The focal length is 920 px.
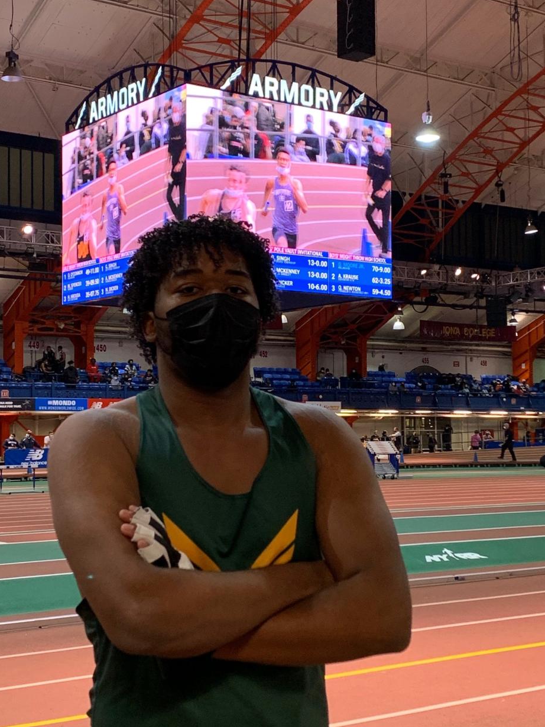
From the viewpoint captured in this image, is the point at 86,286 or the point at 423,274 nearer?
the point at 86,286

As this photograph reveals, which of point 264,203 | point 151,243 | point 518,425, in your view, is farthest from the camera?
point 518,425

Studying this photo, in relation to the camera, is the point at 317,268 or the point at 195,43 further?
the point at 195,43

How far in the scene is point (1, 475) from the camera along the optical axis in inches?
835

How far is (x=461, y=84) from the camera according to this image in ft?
100

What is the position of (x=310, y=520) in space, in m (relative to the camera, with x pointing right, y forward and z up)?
(0.07, 1.78, -0.30)

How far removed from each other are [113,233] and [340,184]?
4587 millimetres

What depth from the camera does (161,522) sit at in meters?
1.67

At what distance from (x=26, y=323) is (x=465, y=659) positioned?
32059mm

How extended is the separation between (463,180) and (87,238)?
22.0m

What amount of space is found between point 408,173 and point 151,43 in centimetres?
1291

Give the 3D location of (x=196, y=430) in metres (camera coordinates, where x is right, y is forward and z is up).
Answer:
(-0.15, 1.79, -0.13)

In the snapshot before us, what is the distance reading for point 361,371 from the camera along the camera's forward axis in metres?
43.1

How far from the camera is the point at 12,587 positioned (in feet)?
27.2

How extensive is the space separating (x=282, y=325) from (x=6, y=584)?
3308 centimetres

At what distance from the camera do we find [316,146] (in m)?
18.3

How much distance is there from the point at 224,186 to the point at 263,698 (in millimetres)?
16145

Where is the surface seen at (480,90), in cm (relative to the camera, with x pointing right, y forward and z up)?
(708, 3124, 925)

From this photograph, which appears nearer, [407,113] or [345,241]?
[345,241]

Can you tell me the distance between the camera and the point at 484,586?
8944 millimetres

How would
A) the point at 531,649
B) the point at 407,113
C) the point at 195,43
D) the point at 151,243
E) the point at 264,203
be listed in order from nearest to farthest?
the point at 151,243 → the point at 531,649 → the point at 264,203 → the point at 195,43 → the point at 407,113

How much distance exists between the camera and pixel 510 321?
4477cm

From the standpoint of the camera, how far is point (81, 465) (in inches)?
66.8
